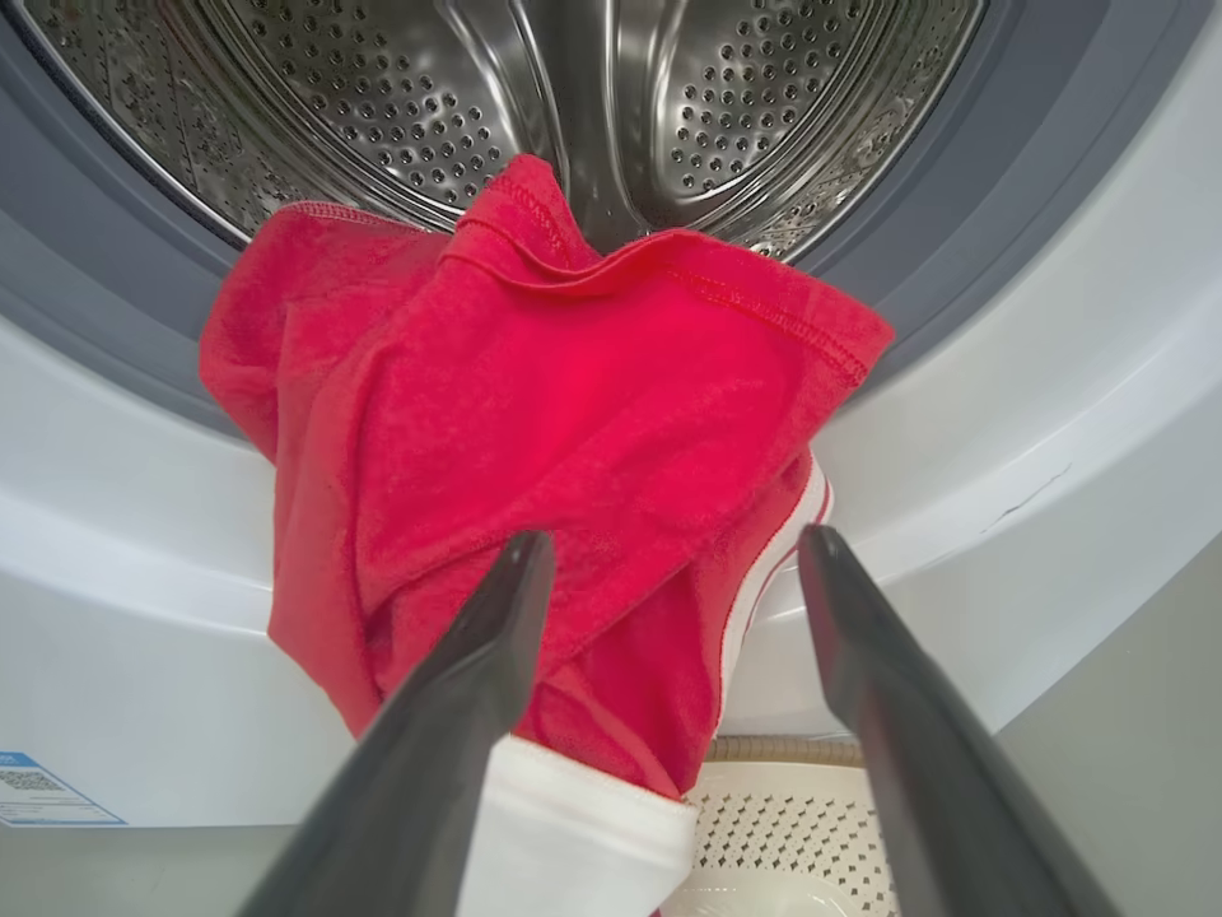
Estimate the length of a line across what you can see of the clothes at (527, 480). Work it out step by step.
Real size: about 17.8 cm
Edges: (201, 335), (745, 578)
Apparent size = sqrt((745 - 201)^2 + (578 - 335)^2) = 596 px
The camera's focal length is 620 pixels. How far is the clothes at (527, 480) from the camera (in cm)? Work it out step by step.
Depth = focal length * real size / apparent size = 620 * 17.8 / 596 = 18.5 cm
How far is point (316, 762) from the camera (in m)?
0.34
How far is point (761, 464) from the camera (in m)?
0.18
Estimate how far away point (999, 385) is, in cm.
20.9
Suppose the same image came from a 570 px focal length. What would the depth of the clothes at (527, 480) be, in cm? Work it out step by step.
Depth = focal length * real size / apparent size = 570 * 17.8 / 596 = 17.0 cm
